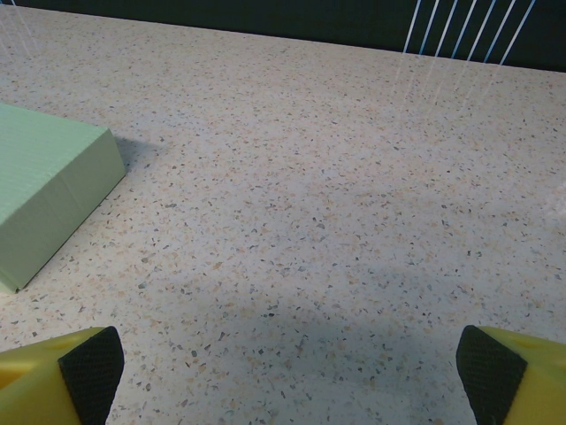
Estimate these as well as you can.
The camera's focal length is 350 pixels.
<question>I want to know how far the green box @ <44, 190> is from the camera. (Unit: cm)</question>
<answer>I'd estimate 19.1 cm.</answer>
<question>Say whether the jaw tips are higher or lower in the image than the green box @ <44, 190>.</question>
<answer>The jaw tips are lower in the image.</answer>
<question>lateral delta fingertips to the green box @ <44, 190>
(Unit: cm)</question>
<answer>Probably 13.5 cm left.</answer>
